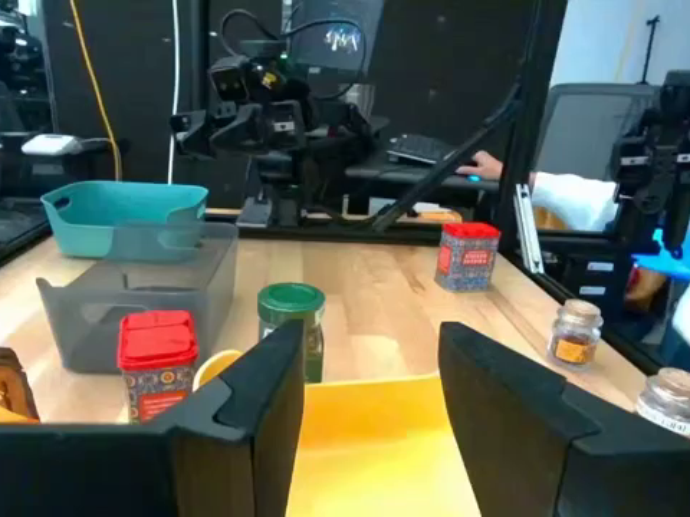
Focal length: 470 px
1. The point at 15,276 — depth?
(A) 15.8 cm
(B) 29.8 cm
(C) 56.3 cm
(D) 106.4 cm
C
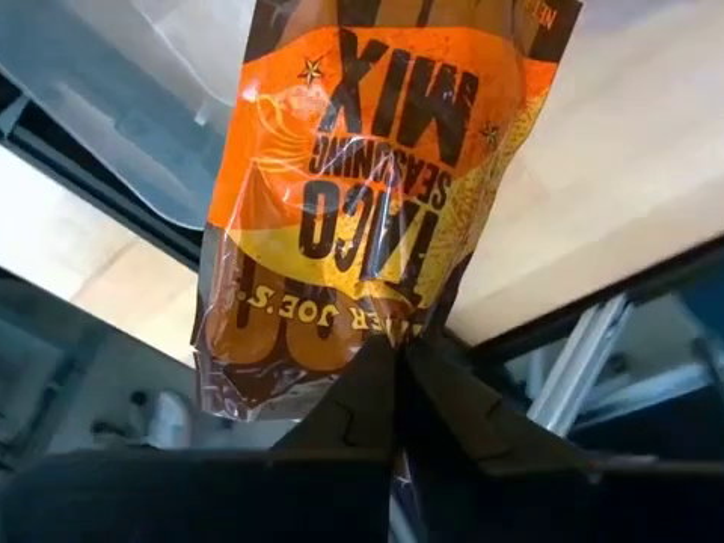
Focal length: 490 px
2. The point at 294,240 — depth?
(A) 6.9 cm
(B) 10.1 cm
B
